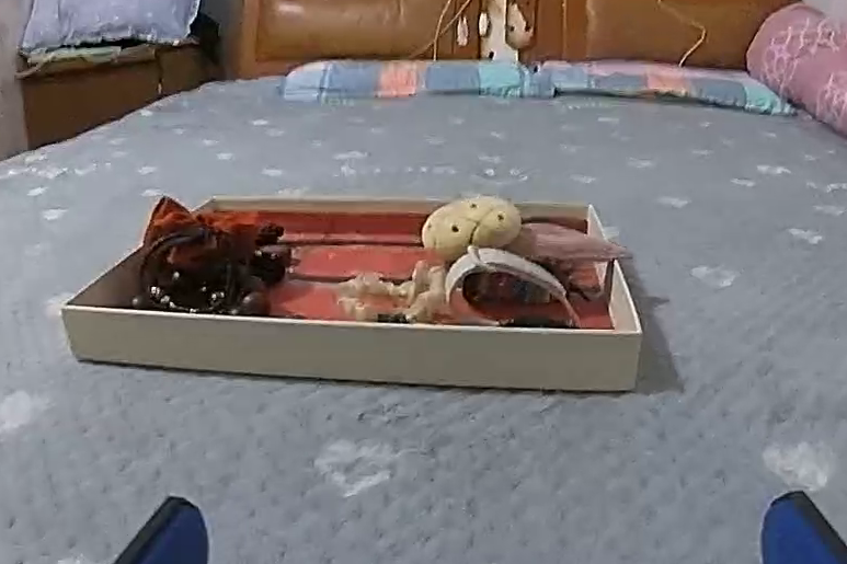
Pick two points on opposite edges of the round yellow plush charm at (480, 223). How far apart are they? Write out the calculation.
Real span ≈ 6.1 cm
Opposite edges: (422, 240), (520, 213)
Span in the image = √((520 − 422)² + (240 − 213)²) = 102 px
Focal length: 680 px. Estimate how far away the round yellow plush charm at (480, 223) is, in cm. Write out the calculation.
Distance from the camera = focal length × real span ÷ span in the image = 680 × 6.1 ÷ 102 = 40.7 cm
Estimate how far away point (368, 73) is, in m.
1.61
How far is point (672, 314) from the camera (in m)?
0.43
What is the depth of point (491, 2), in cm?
189.3
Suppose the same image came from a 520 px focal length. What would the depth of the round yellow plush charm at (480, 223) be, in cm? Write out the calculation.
Distance from the camera = focal length × real span ÷ span in the image = 520 × 6.1 ÷ 102 = 31.1 cm
